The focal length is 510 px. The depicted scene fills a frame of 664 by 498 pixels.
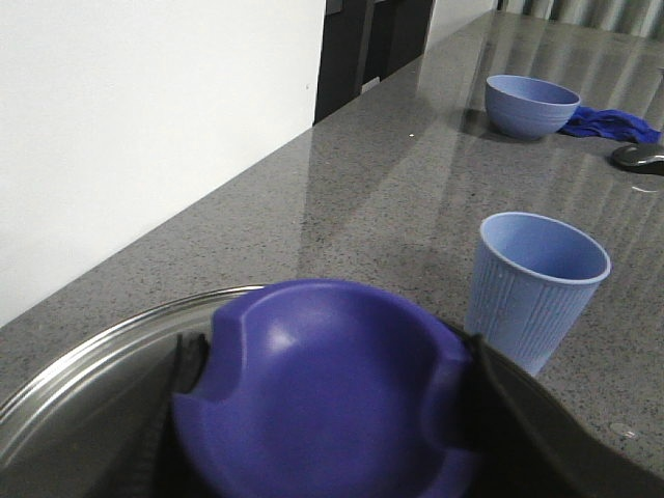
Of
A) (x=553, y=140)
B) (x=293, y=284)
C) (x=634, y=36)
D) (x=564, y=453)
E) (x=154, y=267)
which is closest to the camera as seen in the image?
(x=564, y=453)

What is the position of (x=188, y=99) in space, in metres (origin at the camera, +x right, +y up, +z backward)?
(-0.130, 0.114, -0.460)

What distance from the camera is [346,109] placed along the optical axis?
0.836m

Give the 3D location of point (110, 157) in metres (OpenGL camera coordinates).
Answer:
(-0.173, 0.053, -0.397)

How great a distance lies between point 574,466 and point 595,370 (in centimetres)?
37.6

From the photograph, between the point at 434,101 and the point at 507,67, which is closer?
the point at 434,101

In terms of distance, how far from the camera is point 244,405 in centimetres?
9.3

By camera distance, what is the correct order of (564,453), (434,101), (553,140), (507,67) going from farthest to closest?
1. (507,67)
2. (434,101)
3. (553,140)
4. (564,453)

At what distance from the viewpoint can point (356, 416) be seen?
0.096m

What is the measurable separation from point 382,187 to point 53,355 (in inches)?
15.29

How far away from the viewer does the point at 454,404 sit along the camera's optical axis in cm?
9.5

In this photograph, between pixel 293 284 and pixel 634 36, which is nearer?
pixel 293 284

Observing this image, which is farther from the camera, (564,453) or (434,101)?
(434,101)

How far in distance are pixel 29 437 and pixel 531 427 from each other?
0.169m

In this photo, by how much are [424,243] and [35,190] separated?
34.3cm

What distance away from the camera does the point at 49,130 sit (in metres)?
0.340

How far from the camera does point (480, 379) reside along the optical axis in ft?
0.296

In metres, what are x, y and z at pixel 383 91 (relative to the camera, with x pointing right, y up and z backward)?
(0.093, 0.248, -0.943)

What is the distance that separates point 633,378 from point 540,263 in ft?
0.402

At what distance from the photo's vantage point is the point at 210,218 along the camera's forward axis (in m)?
0.503

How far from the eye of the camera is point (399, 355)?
104mm

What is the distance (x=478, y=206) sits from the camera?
0.600 meters

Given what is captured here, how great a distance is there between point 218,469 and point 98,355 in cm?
13.5
